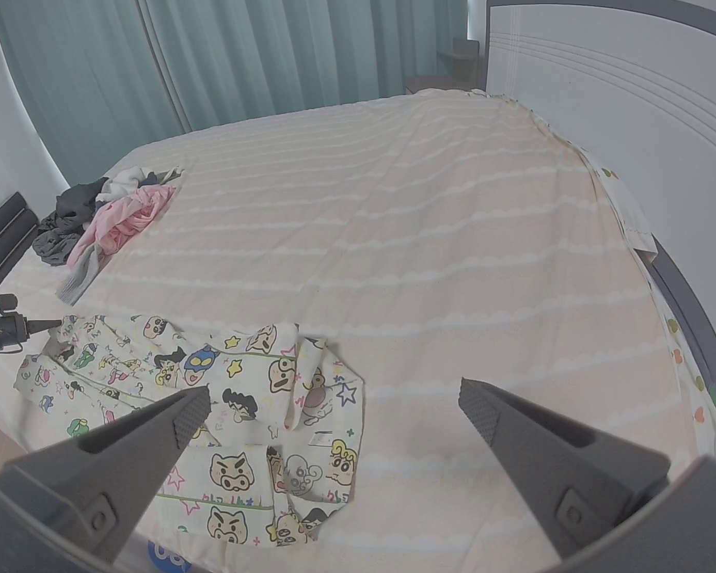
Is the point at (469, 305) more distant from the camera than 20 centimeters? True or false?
True
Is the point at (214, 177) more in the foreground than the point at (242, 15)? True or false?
True
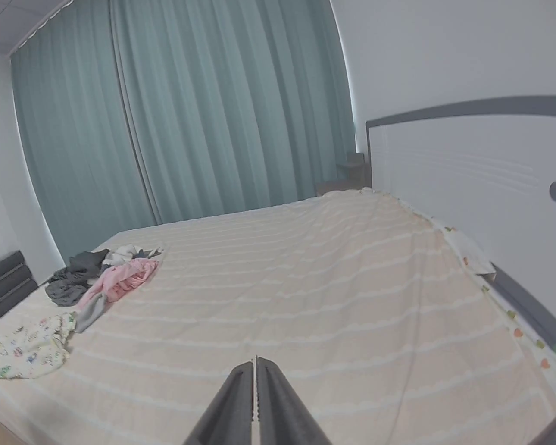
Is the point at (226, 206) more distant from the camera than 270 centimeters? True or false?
False
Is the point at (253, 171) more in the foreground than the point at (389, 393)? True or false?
False
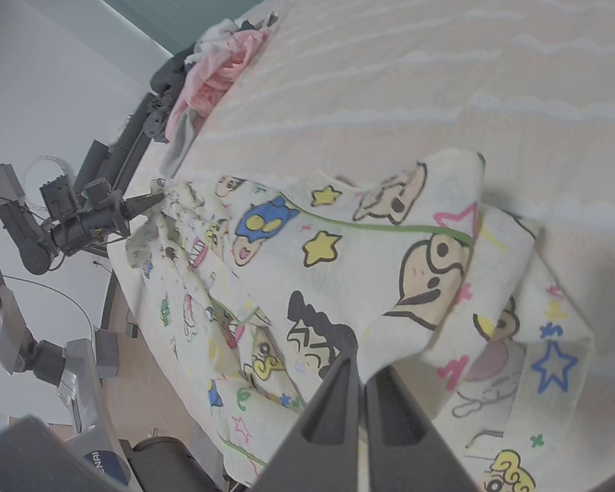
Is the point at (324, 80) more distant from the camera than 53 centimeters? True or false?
False
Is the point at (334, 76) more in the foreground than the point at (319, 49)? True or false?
True
